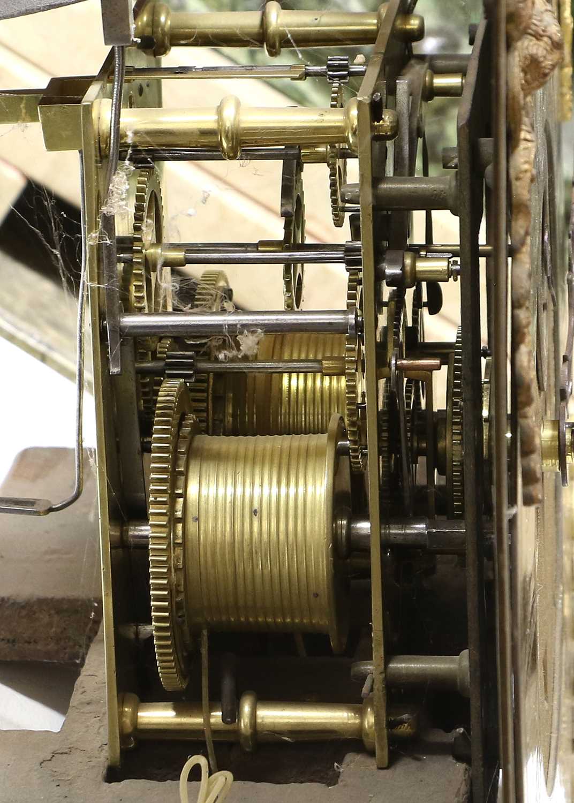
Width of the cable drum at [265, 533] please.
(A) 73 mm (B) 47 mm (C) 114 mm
(B) 47 mm
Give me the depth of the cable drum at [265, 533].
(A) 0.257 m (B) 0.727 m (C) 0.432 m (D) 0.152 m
(C) 0.432 m
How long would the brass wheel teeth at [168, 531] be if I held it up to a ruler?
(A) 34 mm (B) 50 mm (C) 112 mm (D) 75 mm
(D) 75 mm
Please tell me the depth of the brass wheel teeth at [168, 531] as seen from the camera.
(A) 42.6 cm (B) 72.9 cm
(A) 42.6 cm
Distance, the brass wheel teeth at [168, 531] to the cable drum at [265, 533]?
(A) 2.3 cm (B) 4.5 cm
(A) 2.3 cm
